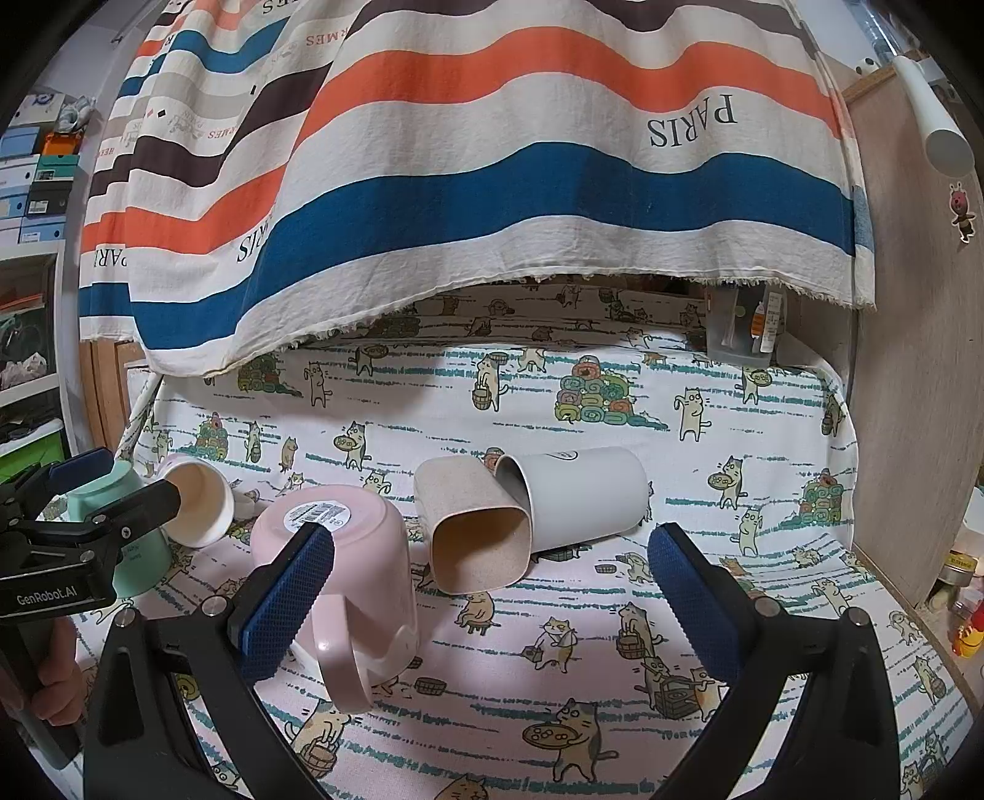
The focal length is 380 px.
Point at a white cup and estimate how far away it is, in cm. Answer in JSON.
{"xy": [579, 495], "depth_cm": 26.7}
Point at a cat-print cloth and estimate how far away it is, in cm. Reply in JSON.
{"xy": [565, 682], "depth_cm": 16.7}
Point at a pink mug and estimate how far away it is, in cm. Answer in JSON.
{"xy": [380, 620], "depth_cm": 15.5}
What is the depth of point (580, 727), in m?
0.136
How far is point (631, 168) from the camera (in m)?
0.282
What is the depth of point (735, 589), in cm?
6.8
